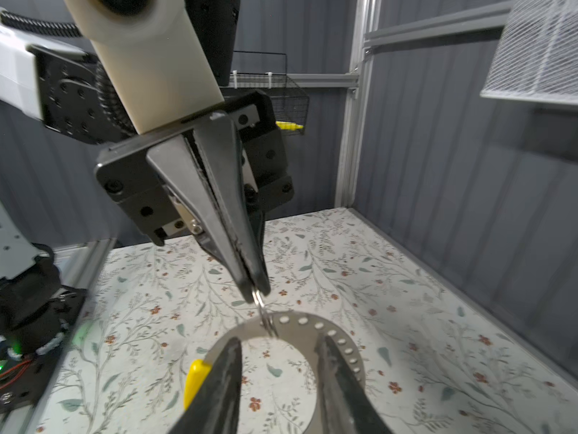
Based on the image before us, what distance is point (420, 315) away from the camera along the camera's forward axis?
0.47 meters

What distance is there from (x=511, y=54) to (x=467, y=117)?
0.18 meters

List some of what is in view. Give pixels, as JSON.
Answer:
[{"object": "yellow tag", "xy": [196, 377]}, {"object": "small wire ring", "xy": [266, 319]}]

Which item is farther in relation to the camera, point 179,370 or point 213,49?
point 179,370

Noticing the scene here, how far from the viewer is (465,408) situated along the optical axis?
0.34 metres

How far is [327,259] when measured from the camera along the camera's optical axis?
604 mm

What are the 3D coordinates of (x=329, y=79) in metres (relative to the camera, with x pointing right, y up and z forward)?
(0.112, 0.364, 0.683)

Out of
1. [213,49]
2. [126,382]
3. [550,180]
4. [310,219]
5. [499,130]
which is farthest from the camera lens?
[310,219]

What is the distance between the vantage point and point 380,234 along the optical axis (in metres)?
0.70

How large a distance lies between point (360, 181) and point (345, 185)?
0.191 ft

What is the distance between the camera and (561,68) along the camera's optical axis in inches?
10.59

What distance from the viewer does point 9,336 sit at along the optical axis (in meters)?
0.35

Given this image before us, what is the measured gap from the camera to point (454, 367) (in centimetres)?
38.8

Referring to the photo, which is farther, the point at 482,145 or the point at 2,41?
the point at 482,145

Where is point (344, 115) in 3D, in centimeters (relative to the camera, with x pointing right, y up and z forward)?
(17.3, 30.2, 76.9)

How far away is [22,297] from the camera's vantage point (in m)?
0.33

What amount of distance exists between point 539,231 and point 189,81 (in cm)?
54.6

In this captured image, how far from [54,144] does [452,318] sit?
2.999ft
